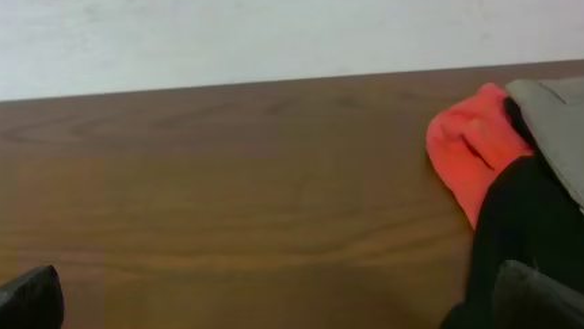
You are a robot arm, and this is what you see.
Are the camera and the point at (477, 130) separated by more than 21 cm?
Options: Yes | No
Yes
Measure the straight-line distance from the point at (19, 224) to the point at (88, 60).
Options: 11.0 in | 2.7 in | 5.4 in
11.0 in
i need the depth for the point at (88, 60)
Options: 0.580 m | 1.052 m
0.580 m
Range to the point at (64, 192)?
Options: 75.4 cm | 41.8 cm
41.8 cm
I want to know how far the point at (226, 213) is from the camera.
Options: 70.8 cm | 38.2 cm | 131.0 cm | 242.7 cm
38.2 cm
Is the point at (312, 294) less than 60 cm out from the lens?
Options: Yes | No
Yes
